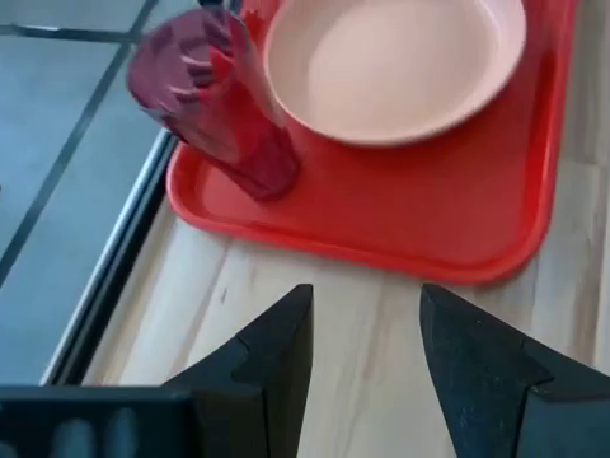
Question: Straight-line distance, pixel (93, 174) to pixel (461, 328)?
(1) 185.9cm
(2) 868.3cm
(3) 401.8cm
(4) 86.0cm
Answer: 1

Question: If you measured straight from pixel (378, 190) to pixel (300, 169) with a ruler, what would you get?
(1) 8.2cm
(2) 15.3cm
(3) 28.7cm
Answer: 1

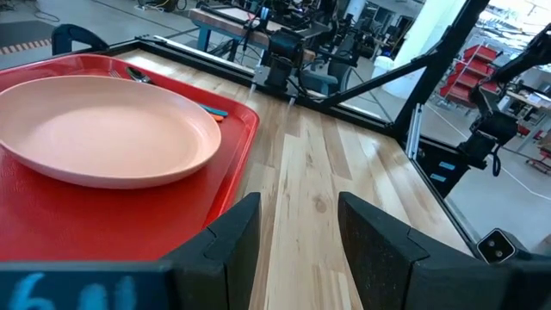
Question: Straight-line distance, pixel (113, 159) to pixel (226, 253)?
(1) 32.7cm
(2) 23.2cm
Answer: 1

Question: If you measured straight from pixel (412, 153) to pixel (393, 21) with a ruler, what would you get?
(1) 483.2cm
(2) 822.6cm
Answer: 1

